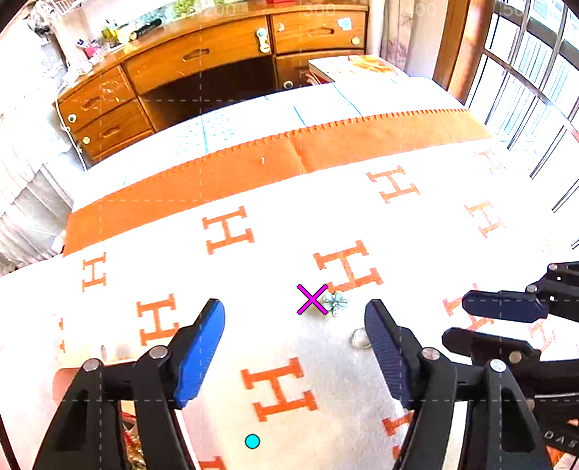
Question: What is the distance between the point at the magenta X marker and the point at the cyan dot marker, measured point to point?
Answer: 12.7 cm.

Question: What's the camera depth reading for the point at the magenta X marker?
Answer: 19.3 cm.

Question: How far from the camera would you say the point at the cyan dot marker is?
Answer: 14.0 cm.

